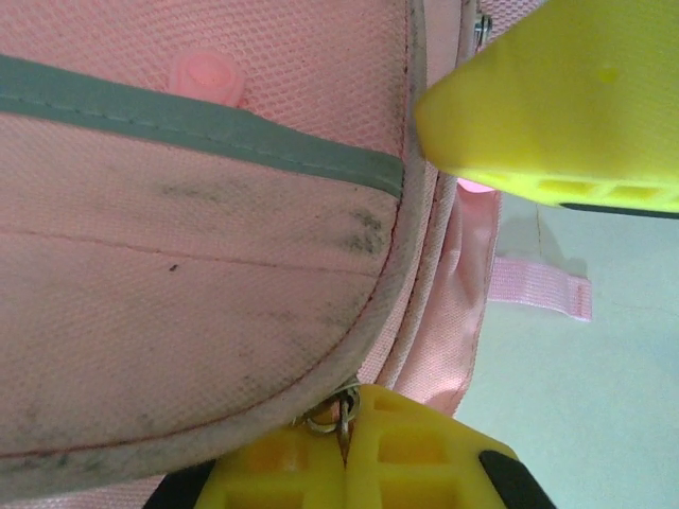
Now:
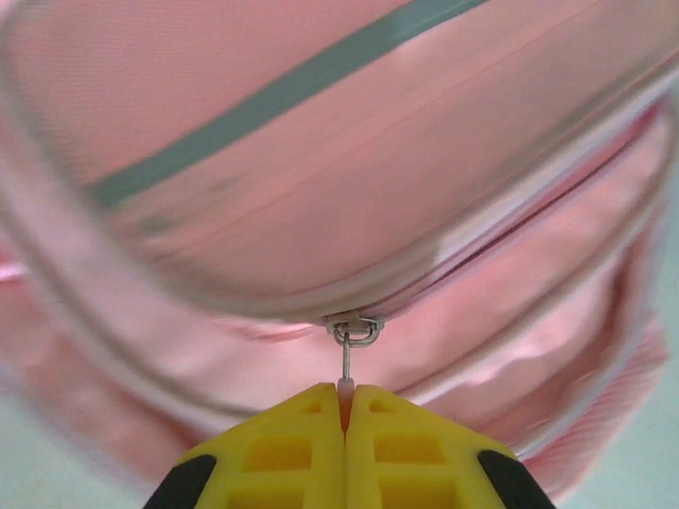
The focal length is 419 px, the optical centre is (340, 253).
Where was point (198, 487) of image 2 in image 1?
on the gripper
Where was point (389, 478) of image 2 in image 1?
on the gripper
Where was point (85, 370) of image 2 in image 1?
out of view
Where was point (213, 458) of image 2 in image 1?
on the gripper
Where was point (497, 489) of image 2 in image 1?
on the gripper
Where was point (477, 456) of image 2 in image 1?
on the gripper
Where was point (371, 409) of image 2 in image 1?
on the gripper
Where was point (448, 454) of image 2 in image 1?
on the gripper
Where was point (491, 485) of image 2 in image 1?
on the gripper
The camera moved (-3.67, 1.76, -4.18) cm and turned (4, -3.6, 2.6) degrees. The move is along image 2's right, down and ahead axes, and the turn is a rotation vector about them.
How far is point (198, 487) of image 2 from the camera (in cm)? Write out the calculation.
In image 1: it moves with the camera, so can't triangulate
Depth by eye ~ 5.6 cm
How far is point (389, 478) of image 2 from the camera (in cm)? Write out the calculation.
In image 1: it moves with the camera, so can't triangulate
Depth by eye ~ 5.8 cm
